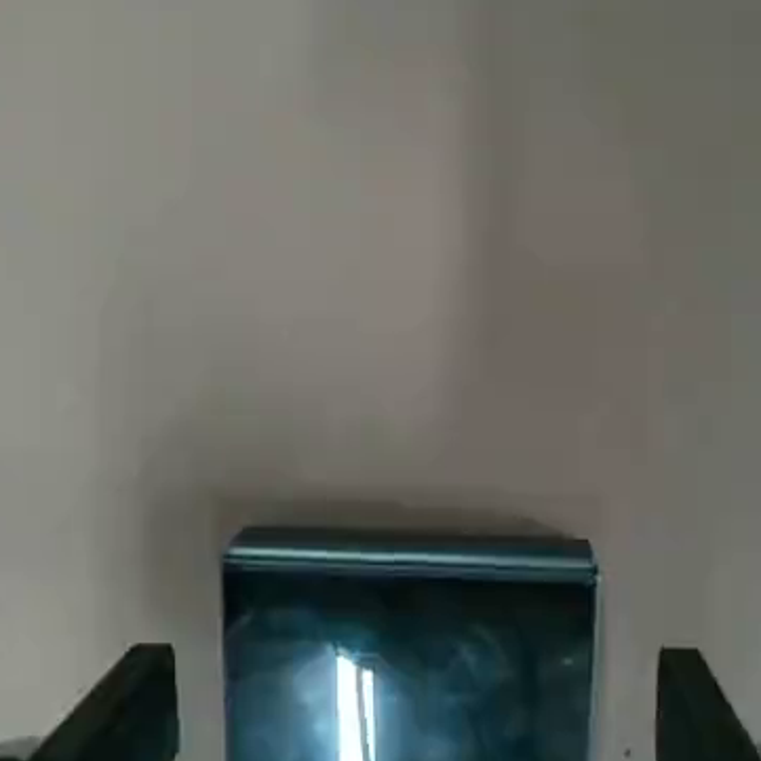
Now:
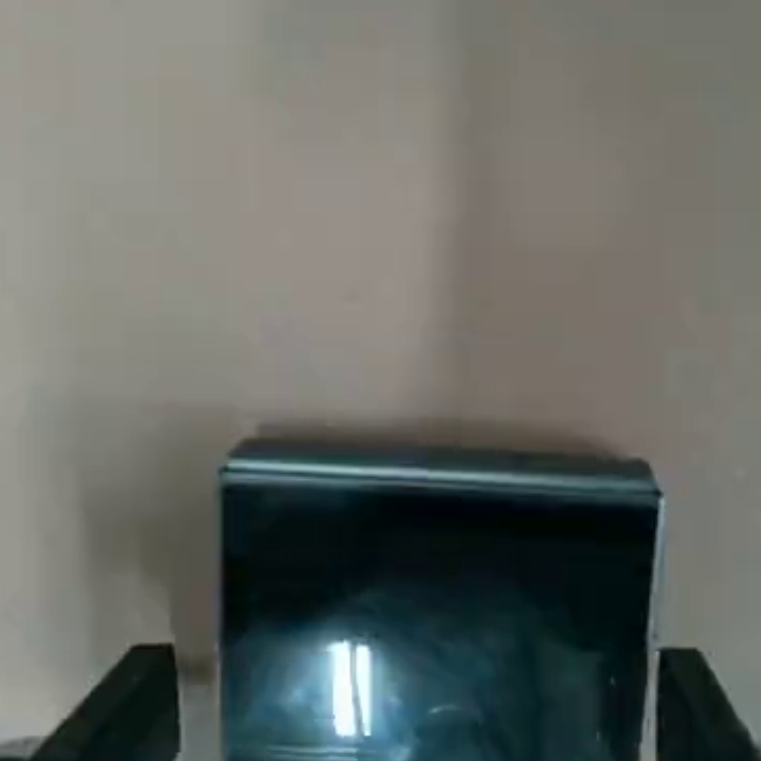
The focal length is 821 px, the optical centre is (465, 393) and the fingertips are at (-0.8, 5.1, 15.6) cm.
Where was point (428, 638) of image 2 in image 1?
[402, 699]
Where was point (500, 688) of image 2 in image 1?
[466, 742]
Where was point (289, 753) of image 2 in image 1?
out of view
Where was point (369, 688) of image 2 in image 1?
[354, 742]
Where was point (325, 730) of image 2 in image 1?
out of view
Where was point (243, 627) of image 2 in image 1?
[245, 690]
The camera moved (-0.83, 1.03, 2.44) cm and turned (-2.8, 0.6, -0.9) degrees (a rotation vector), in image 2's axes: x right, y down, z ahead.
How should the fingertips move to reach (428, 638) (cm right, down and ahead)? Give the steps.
Match in image 1: (402, 699)
Lens distortion: small
Without the rotation = (402, 699) rotated by (2.8, -0.6, 0.9) degrees = (390, 653)
Shift in x = 390 - 428 = -38 px
Pixels from centre = 390 - 465 = -75 px
Depth = (focal length * move right - pixels from centre * move ahead) / shift = (821 * (-0.83) - (-75) * 2.44) / (-38) = (-681.43 - (-183)) / (-38) = -498.43 / (-38) = 13.1 cm
Right of the camera = (x - centre x) * depth / focal length = (428 - 465) * 13.1 / 821 = -0.6 cm
Down from the camera = (y - centre y) * depth / focal length = (638 - 393) * 13.1 / 821 = 3.9 cm
From the fingertips = (right, down, depth) - fingertips = (-0.6, 3.9, 13.1) - (-0.8, 5.1, 15.6) = (0.2, -1.2, -2.5) cm
Between the fingers? maybe
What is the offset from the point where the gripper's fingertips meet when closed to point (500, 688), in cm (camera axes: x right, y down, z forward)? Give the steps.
Match in image 1: (466, 742)
Lens distortion: small
Without the rotation = (466, 742) rotated by (2.8, -0.6, 0.9) degrees = (452, 695)
Shift in x = 452 - 500 = -48 px
Pixels from centre = 452 - 465 = -13 px
Depth = (focal length * move right - pixels from centre * move ahead) / shift = (821 * (-0.83) - (-13) * 2.44) / (-48) = (-681.43 - (-31.72)) / (-48) = -649.71 / (-48) = 13.5 cm
Right of the camera = (x - centre x) * depth / focal length = (500 - 465) * 13.5 / 821 = 0.6 cm
Down from the camera = (y - centre y) * depth / focal length = (688 - 393) * 13.5 / 821 = 4.9 cm
From the fingertips = (right, down, depth) - fingertips = (0.6, 4.9, 13.5) - (-0.8, 5.1, 15.6) = (1.4, -0.2, -2.1) cm
Between the fingers? yes
